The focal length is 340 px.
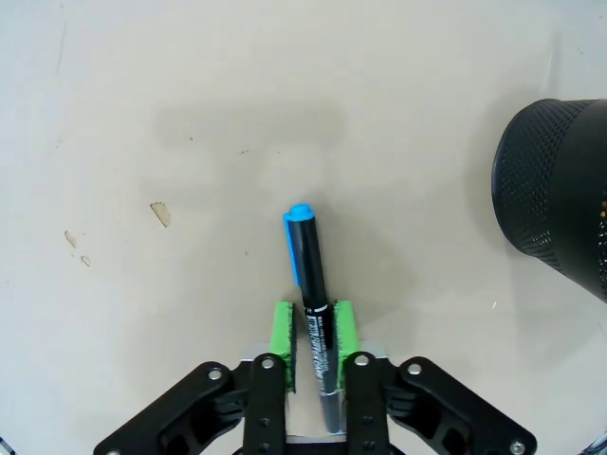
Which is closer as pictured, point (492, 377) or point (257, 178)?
point (257, 178)

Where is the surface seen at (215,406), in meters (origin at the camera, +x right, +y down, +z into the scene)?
(-0.026, 0.053, 0.093)

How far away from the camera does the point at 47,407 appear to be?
0.625 feet

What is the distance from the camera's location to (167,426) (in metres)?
0.077

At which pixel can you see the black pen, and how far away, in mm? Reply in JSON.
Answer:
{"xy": [311, 283], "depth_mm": 145}

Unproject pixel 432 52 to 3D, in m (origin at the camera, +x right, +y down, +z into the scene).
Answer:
(0.055, -0.077, 0.125)

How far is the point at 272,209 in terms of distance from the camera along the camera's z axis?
146 millimetres

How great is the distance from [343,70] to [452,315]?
127mm

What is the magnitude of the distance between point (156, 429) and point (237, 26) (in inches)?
5.81

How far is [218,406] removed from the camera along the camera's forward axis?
0.307 feet

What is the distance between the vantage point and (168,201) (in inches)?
5.73

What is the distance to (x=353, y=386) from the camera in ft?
0.304

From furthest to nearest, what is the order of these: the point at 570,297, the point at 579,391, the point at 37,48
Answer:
1. the point at 579,391
2. the point at 570,297
3. the point at 37,48

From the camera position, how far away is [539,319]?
161 millimetres

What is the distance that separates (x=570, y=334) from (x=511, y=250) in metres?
0.088

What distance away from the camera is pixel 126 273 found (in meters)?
0.156

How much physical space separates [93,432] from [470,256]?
0.922ft

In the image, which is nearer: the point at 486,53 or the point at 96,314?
the point at 486,53
